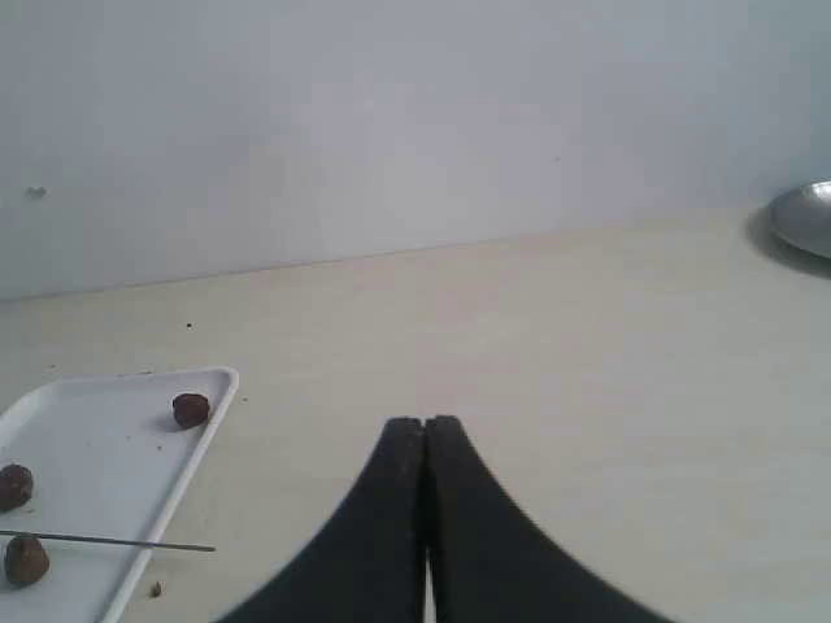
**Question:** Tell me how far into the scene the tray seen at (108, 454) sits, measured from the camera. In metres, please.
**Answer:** Relative to the camera, the tray seen at (108, 454) sits at a depth of 0.453 m.

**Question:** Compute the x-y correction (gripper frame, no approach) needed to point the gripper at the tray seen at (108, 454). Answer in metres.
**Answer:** Aligning the claw with the tray seen at (108, 454) in gripper coordinates takes 0.212 m to the left and 0.196 m down.

